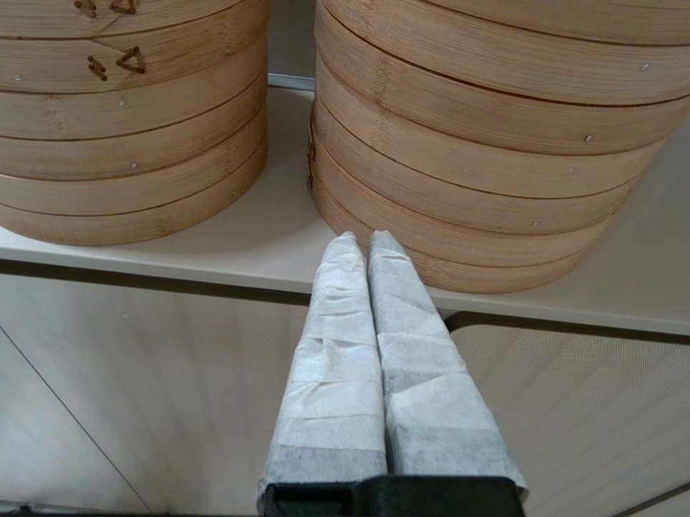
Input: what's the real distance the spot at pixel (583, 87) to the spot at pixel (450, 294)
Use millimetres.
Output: roughly 155 mm
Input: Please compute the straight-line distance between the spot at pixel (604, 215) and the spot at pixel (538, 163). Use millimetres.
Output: roughly 89 mm
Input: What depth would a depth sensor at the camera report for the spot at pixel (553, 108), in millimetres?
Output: roughly 223 mm
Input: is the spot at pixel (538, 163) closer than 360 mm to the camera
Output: yes
